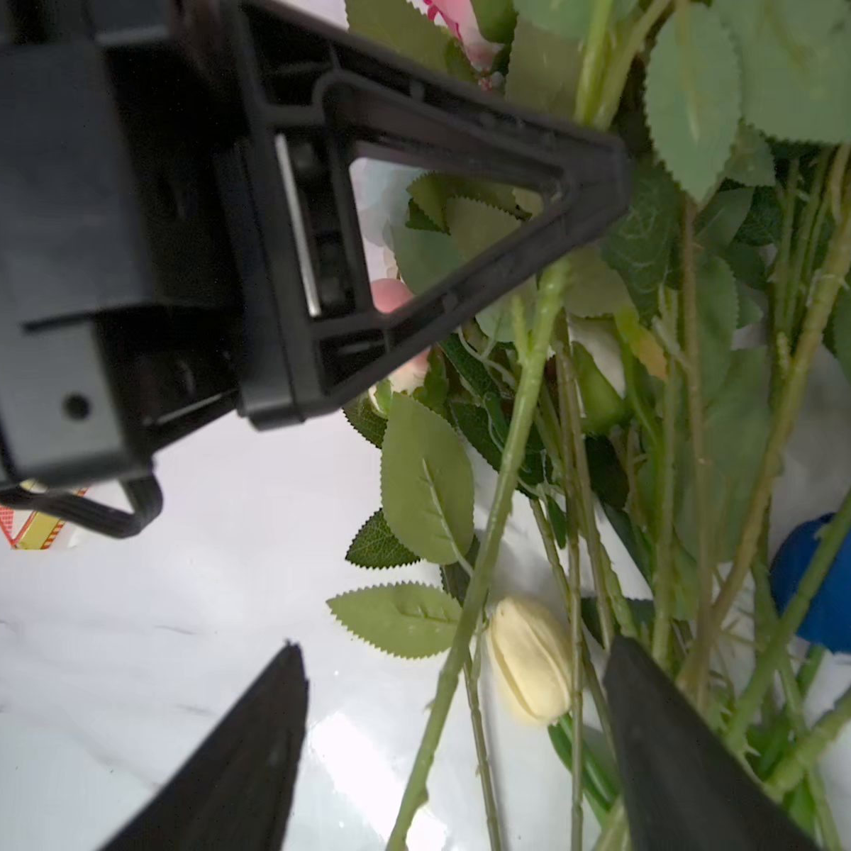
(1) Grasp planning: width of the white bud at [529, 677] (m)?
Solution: Probably around 0.03 metres.
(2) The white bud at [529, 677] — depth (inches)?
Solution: I'd estimate 7 inches.
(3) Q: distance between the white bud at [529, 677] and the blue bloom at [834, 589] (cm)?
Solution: They're about 11 centimetres apart.
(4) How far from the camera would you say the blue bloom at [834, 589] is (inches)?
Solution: I'd say 6 inches.
